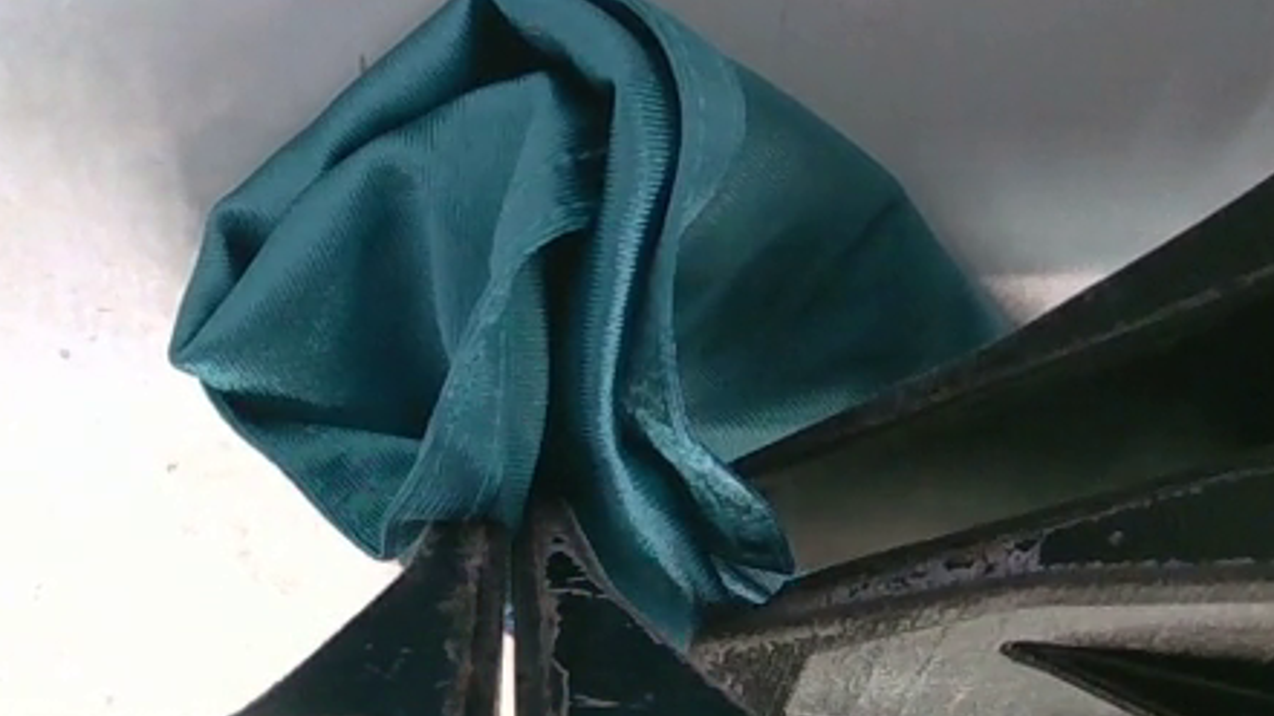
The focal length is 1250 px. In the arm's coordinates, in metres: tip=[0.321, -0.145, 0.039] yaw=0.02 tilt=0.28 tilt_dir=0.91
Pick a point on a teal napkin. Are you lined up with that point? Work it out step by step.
Teal napkin: pixel (570, 269)
Where the gripper would land: (479, 359)
Error right in the picture ~ 0.005 m
Error up in the picture ~ 0.037 m
Picture right, in the arm's axes = (cos(yaw), sin(yaw)) = (cos(0.02), sin(0.02)) = (1.000, 0.020)
Picture up, in the arm's axes = (-sin(yaw), cos(yaw)) = (-0.020, 1.000)
Move = error right * picture right + error up * picture up = 0.005 * (1.000, 0.020) + 0.037 * (-0.020, 1.000) = (0.004, 0.037) m
Target = tip + move = (0.321, -0.145) + (0.004, 0.037) = (0.325, -0.108) m
Length of the move = sqrt(0.004**2 + 0.037**2) = 0.037 m
Lined up (within 0.02 m)? 0.037 >= 0.02, so no
